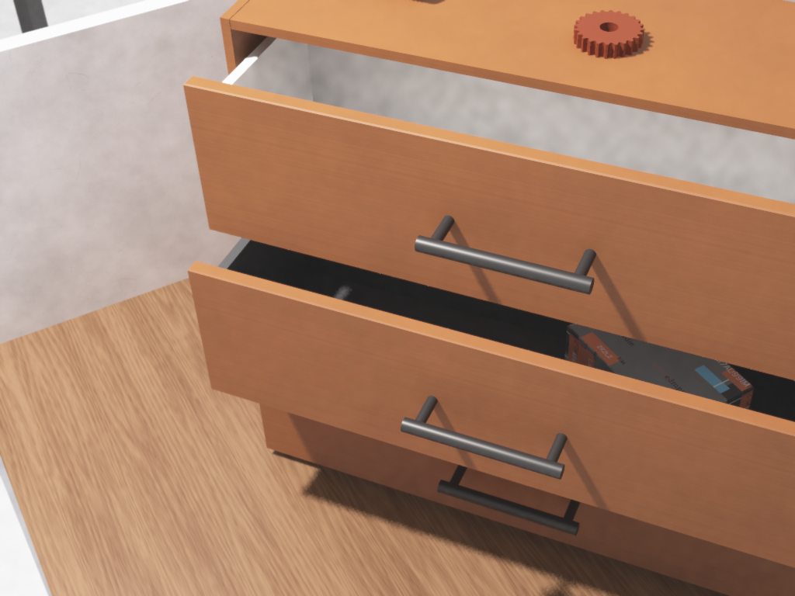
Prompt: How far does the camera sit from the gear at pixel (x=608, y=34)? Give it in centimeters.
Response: 82.0 centimeters.

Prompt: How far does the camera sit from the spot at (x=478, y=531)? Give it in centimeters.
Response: 105.4 centimeters.

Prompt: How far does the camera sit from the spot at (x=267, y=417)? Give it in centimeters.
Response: 109.2 centimeters.

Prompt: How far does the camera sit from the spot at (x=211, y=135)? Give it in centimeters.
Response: 85.4 centimeters.

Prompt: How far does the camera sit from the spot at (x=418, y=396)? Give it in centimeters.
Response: 88.6 centimeters.

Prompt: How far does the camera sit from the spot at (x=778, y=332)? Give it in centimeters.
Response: 76.0 centimeters.

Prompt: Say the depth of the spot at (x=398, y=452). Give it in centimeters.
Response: 104.4 centimeters.

